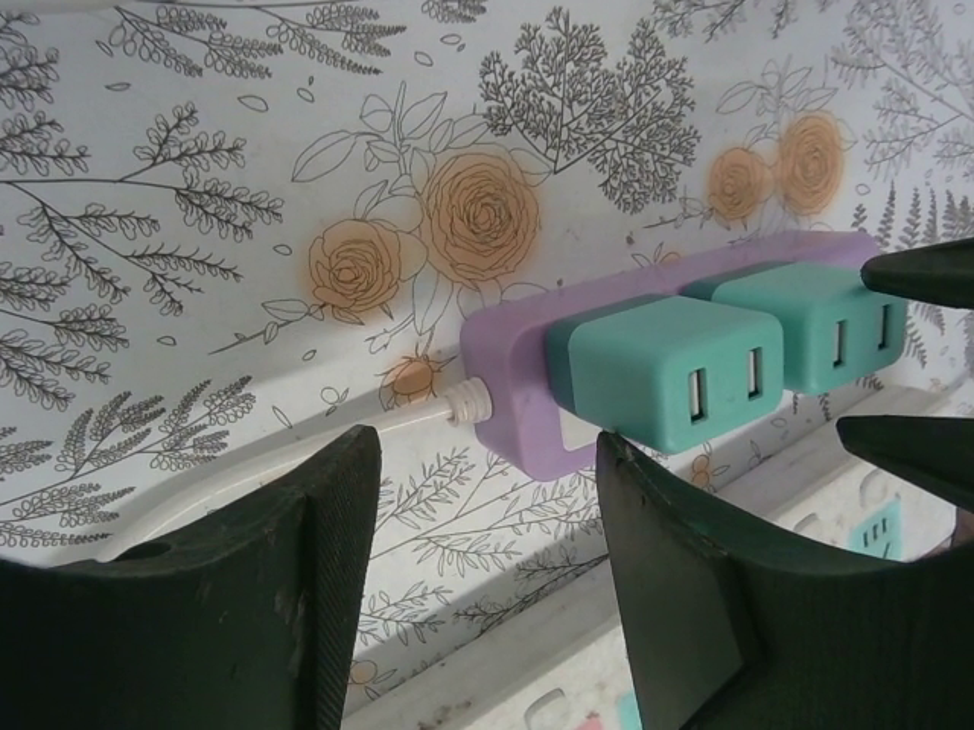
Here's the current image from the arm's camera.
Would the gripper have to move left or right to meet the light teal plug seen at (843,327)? right
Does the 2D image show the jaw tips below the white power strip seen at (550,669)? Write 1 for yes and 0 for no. 0
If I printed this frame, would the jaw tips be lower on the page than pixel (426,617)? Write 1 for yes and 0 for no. 0
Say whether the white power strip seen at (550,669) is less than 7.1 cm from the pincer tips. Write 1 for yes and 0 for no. 0
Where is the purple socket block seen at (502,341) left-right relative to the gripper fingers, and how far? right 0.4 cm
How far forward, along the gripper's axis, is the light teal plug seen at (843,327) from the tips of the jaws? about 2.3 cm
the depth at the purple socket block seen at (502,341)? about 16.3 cm
